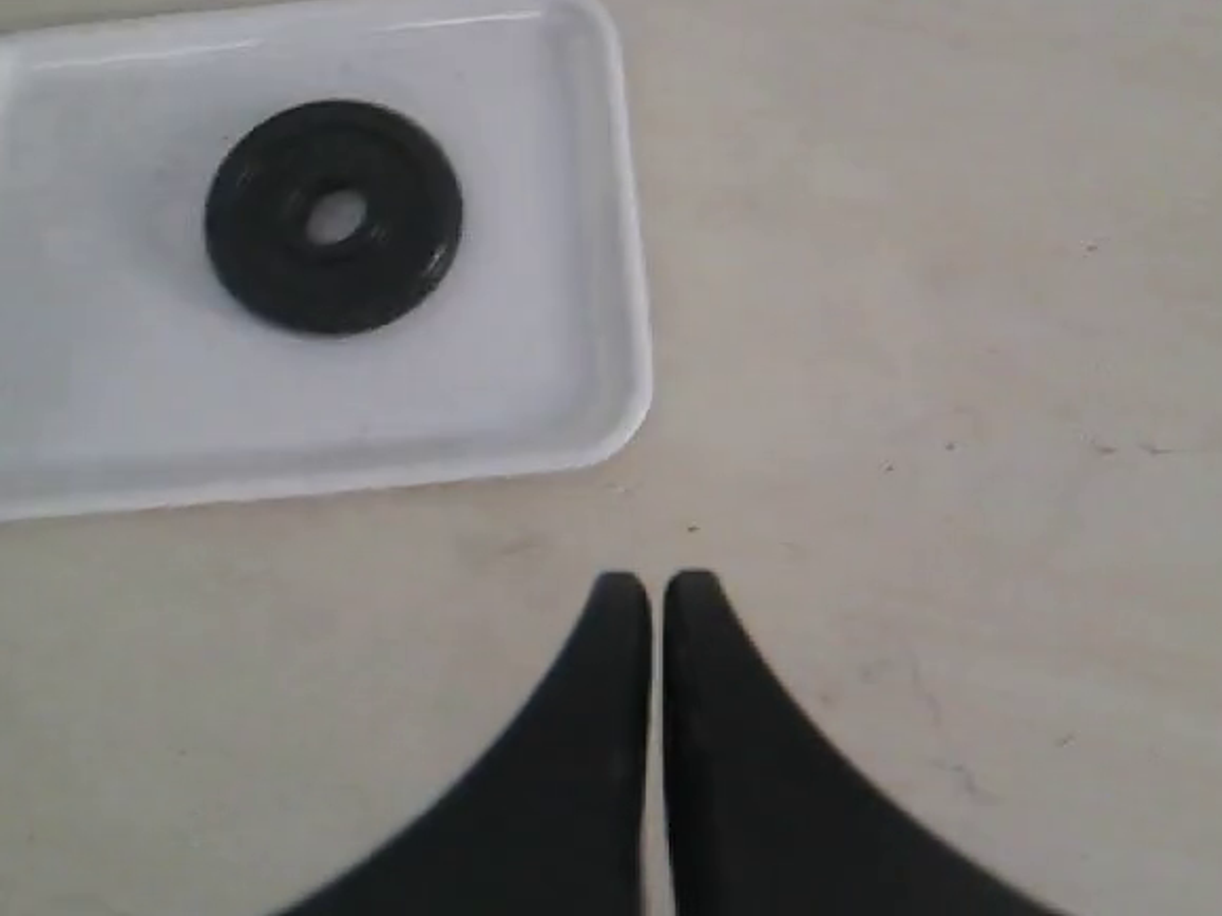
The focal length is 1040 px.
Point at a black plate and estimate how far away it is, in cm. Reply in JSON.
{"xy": [334, 218], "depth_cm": 38.4}
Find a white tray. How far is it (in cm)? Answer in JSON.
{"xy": [594, 389], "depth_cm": 36.1}
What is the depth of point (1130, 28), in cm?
39.4
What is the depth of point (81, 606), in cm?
35.1
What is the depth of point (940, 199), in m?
0.377
